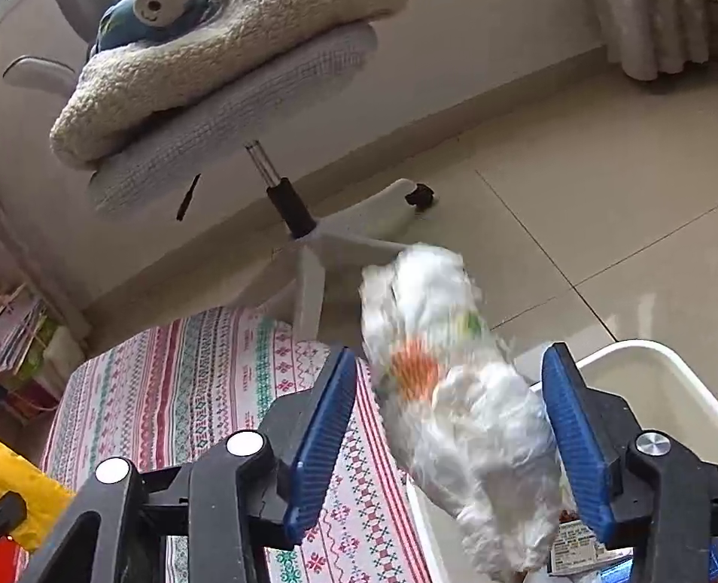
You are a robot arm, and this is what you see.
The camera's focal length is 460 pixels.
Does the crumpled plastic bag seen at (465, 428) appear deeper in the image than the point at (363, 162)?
No

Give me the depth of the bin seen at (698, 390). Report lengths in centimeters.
25.1 centimeters or so.

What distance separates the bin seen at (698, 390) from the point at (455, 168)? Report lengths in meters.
About 1.007 meters apart.

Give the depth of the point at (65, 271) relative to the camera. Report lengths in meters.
I'd say 1.398 meters.

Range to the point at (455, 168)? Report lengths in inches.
Roughly 46.2 inches.

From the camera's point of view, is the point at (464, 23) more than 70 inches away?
No

